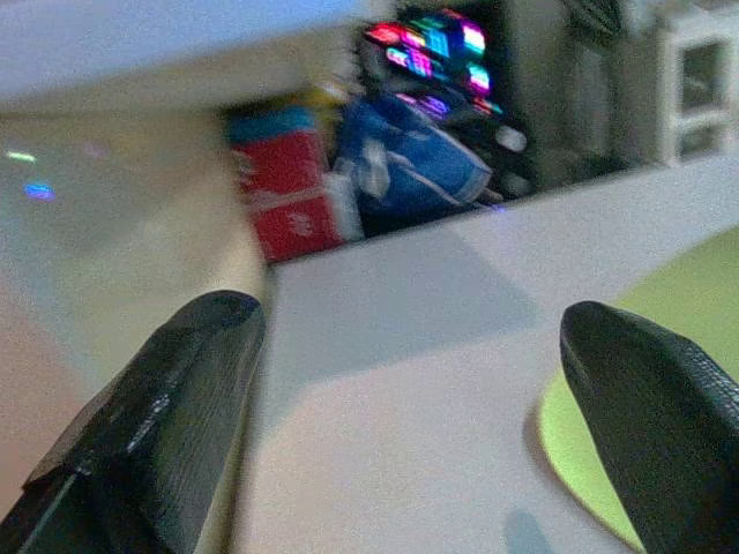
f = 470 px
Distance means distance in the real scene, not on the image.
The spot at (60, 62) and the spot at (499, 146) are 37.6 inches apart.
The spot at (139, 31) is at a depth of 7.7 inches.
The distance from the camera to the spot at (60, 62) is 7.8 inches.
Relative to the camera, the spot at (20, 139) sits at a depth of 9.4 inches.
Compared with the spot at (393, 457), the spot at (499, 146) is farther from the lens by 28.1 inches.
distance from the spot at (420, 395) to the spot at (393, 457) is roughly 2.6 inches
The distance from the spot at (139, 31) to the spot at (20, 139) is 3.9 inches.
